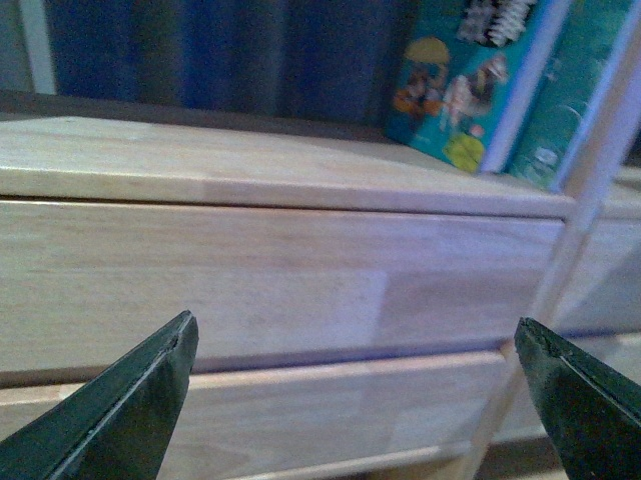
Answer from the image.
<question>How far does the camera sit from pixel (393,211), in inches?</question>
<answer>12.2 inches</answer>
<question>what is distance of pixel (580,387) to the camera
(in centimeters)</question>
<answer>7.8 centimeters</answer>
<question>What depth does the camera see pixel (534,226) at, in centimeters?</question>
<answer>34.8 centimeters</answer>
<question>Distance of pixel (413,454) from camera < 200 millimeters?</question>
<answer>no</answer>
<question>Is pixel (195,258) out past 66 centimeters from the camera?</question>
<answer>no</answer>
